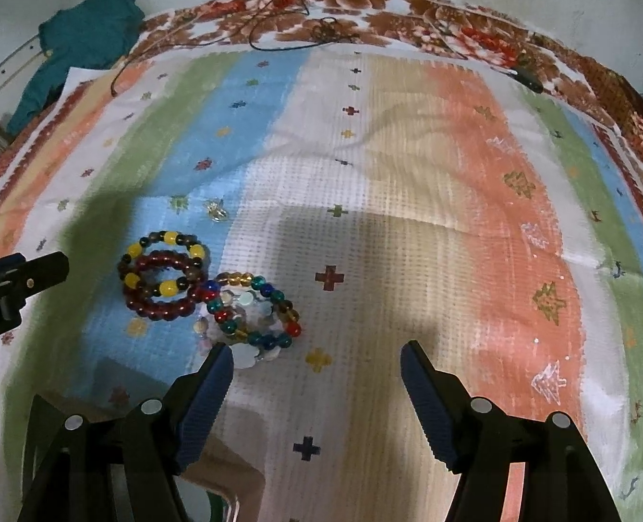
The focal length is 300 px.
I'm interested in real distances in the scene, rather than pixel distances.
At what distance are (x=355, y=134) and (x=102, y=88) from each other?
584mm

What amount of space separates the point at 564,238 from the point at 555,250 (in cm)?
2.8

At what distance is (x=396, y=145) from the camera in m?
0.278

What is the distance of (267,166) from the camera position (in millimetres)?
260

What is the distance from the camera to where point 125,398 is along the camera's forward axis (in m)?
0.165

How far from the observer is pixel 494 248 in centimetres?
21.9

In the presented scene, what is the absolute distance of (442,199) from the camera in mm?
242

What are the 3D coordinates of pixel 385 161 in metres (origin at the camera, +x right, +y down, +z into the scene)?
(0.060, -0.094, 0.263)

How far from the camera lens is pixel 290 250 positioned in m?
0.219

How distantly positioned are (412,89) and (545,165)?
0.208 metres

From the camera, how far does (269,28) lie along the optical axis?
0.492 metres

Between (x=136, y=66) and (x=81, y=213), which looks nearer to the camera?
(x=81, y=213)

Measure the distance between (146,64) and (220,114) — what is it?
15.06 inches

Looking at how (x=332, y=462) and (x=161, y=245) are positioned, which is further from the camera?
(x=161, y=245)

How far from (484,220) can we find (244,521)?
0.956 ft

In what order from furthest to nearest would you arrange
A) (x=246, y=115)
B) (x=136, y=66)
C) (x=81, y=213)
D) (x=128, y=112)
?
(x=136, y=66)
(x=128, y=112)
(x=246, y=115)
(x=81, y=213)

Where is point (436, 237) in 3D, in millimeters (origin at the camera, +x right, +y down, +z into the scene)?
(91, -20, 223)

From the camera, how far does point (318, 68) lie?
0.378 meters

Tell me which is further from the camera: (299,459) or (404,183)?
(404,183)

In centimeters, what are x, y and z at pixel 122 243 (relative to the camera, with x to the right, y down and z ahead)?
(-18.4, -1.9, 22.9)

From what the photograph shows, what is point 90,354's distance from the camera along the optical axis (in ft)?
0.578

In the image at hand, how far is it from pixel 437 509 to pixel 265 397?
136 mm

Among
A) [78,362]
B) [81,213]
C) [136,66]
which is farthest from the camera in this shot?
[136,66]
